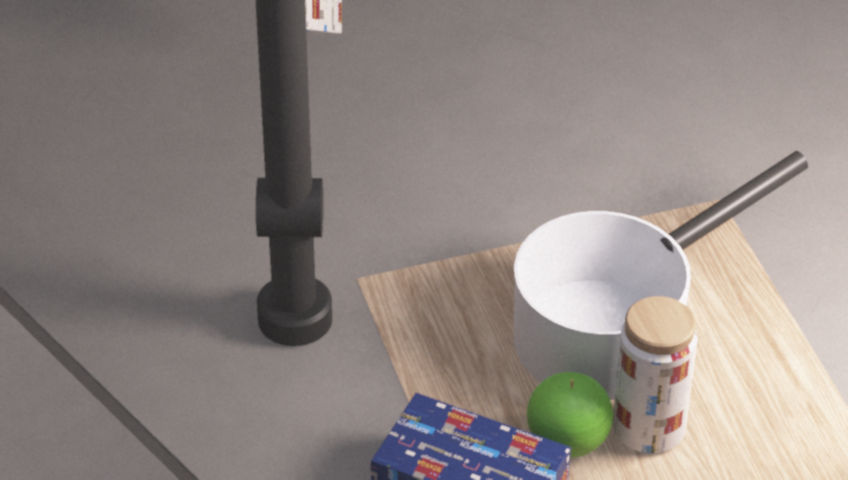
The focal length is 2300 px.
From where the picture was taken, the pot seen at (609, 277) is about 234 centimeters away.
Seen from the camera, the jar seen at (654, 374) lies at a depth of 210 centimeters.
Looking through the camera, the surface at (538, 459) is about 209 centimeters away.
The photo places the surface at (582, 118) at a depth of 253 centimeters.
A straight line from the pot seen at (609, 277) to the surface at (582, 118) would be 26 centimeters long.
